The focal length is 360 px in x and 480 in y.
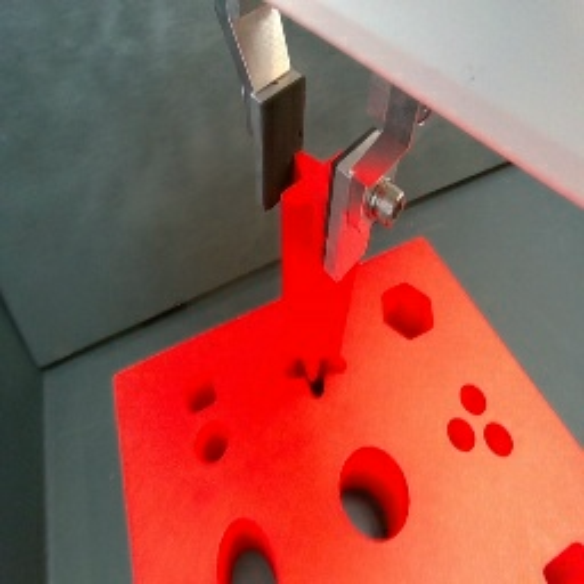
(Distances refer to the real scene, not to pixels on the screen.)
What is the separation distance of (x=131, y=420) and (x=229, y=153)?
17.9cm

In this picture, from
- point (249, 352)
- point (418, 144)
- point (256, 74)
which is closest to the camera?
point (256, 74)

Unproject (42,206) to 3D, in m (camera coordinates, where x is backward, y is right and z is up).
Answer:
(-0.262, -0.180, 0.049)

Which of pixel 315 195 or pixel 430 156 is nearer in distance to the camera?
pixel 315 195

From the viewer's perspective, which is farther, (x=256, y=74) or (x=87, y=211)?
(x=87, y=211)

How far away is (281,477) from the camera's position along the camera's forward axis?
0.186 metres

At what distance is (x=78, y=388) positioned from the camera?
0.267 m

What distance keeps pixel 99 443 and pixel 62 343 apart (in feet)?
0.231

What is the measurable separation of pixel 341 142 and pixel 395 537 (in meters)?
0.251

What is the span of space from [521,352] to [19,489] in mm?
358

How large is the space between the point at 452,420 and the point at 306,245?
12.1cm

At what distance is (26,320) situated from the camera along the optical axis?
0.866ft

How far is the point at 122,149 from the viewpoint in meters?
0.276

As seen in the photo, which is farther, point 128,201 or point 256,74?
point 128,201

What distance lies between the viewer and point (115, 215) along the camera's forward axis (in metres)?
0.278

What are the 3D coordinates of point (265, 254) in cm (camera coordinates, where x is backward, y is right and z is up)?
(-31.9, -1.7, 2.7)

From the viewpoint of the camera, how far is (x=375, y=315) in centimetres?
23.7

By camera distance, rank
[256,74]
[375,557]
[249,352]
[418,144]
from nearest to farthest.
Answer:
[256,74], [375,557], [249,352], [418,144]

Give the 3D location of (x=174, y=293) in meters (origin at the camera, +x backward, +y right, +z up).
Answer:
(-0.296, -0.092, 0.001)

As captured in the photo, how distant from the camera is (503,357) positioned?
220 millimetres

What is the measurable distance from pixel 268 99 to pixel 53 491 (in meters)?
0.233

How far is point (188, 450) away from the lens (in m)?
0.193

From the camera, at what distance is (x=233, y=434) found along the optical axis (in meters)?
0.198
